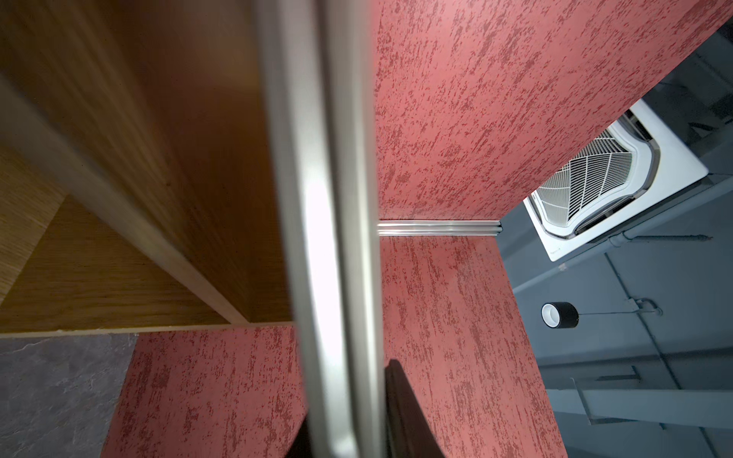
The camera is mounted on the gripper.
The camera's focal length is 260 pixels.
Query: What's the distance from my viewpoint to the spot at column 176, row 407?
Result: It's 53.6 centimetres away.
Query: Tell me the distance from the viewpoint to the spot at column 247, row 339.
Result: Approximately 61.2 centimetres.
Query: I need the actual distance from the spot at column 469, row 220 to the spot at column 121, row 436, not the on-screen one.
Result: approx 96.2 centimetres
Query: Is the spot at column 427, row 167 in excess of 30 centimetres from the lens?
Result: yes
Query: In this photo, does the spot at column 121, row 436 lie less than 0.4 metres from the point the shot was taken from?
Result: no
